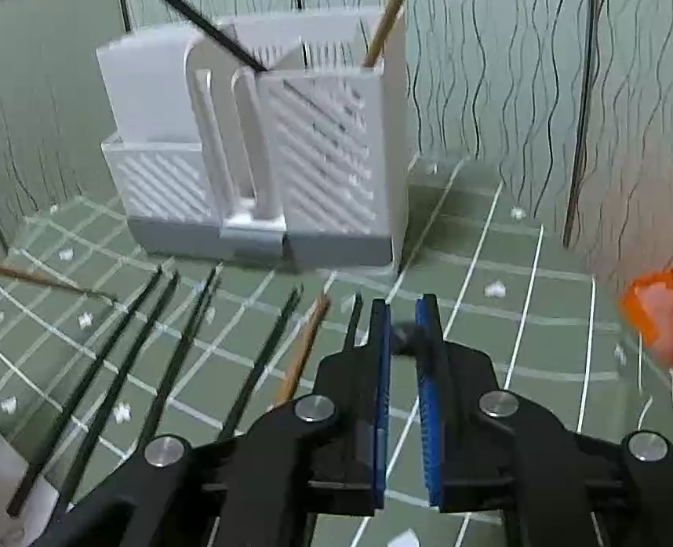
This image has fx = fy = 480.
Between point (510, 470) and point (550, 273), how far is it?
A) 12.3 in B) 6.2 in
A)
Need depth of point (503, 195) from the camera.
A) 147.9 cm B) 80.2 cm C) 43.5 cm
C)
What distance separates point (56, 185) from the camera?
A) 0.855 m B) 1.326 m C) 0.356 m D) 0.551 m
A)
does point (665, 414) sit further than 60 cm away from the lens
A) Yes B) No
B)
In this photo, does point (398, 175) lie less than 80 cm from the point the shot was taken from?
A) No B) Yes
B)
